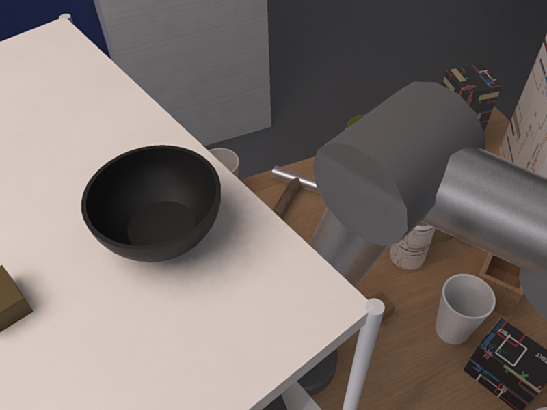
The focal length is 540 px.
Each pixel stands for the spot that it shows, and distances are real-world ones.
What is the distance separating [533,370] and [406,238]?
0.268m

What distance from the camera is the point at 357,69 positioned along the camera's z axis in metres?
2.791

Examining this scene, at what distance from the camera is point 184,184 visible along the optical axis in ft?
1.251

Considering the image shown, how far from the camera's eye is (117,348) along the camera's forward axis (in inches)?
12.50

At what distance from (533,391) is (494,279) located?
0.182 meters

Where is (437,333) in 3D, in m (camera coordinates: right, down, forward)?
(0.268, 0.209, 0.875)

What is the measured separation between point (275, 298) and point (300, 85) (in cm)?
247.6

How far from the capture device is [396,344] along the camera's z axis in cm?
86.9

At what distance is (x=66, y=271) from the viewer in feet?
1.159

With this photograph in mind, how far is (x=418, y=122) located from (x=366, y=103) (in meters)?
2.308

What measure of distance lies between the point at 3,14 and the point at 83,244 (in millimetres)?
2354

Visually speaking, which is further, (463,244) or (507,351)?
(463,244)

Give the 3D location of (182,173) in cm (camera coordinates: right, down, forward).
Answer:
(-6.4, -2.2, 37.9)

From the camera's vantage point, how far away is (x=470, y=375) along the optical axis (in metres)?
0.832

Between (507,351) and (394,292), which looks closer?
(507,351)

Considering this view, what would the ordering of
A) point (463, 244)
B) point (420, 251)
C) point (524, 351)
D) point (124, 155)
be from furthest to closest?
1. point (463, 244)
2. point (420, 251)
3. point (524, 351)
4. point (124, 155)

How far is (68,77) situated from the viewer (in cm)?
48.8

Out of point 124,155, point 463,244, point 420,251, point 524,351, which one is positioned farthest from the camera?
point 463,244

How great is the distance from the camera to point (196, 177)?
0.375 m

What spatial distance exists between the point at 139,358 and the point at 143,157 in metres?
0.137

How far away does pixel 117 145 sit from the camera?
0.429m

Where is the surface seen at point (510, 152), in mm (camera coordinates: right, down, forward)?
(472, -104, 1071)

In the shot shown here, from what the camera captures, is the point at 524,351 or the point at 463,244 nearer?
the point at 524,351
